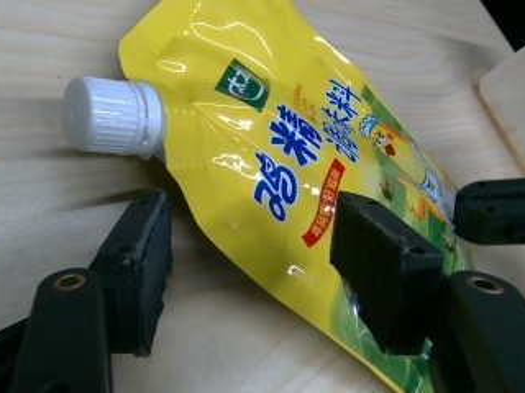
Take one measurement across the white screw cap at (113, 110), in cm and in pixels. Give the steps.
True span ≈ 2.1 cm
Endpoints: (109, 152), (117, 80)
Span in the image = sqrt((117 - 109)^2 + (152 - 80)^2) = 72 px
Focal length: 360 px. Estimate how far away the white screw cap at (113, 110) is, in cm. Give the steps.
Depth = focal length * true span / span in the image = 360 * 2.1 / 72 = 10.5 cm
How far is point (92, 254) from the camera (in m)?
0.11
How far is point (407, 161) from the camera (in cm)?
17.4
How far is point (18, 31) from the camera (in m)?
0.12
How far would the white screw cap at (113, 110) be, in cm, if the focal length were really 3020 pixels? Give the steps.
Depth = focal length * true span / span in the image = 3020 * 2.1 / 72 = 88.1 cm
